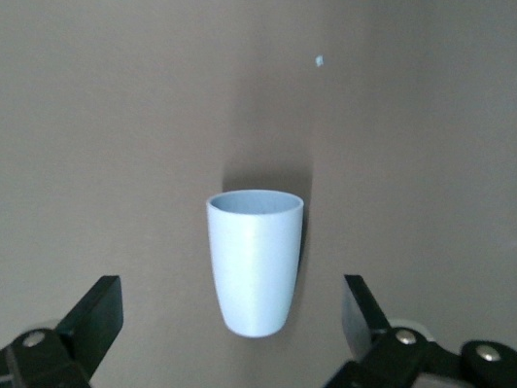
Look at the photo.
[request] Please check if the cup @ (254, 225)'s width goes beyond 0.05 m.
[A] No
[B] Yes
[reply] [B] Yes
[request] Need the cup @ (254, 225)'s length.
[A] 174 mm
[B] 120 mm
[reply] [B] 120 mm
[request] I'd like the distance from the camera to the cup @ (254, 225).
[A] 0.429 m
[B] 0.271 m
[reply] [B] 0.271 m
